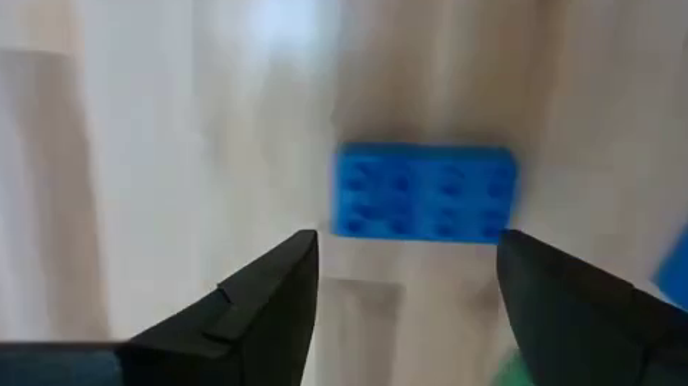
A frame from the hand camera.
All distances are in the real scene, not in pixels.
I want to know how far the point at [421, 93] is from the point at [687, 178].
Roughly 11.0 cm.
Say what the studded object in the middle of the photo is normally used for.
It is normally snapped together with other bricks to build toy models.
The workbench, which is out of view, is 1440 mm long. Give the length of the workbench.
1440 mm
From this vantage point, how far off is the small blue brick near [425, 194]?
Approximately 16.4 cm.
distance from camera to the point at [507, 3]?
That's 15.4 cm.
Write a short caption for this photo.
Gripper above a toy brick
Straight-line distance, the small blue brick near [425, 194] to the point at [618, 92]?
Straight line: 8.0 cm.
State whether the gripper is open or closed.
Open
